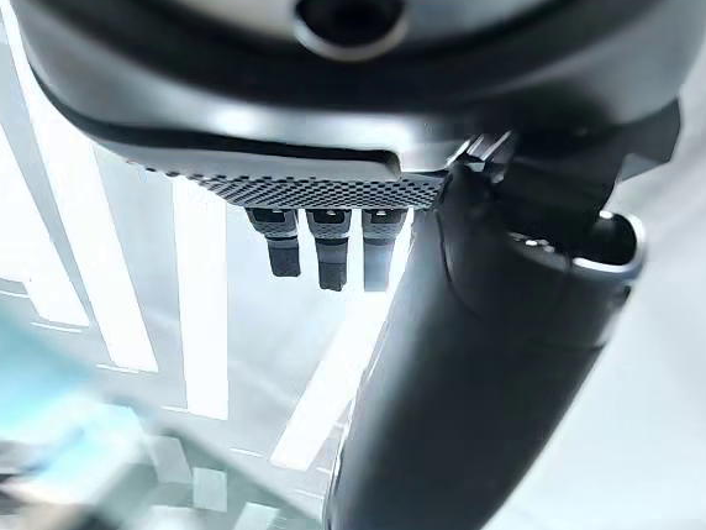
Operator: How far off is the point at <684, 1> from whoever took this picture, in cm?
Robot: 3.4
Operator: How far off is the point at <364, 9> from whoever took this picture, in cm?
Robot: 4.0
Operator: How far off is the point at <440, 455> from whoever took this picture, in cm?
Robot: 6.5
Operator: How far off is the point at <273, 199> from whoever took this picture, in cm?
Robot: 8.7
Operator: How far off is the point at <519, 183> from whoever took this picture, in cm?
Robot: 4.7
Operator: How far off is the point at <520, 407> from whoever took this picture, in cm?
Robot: 5.6
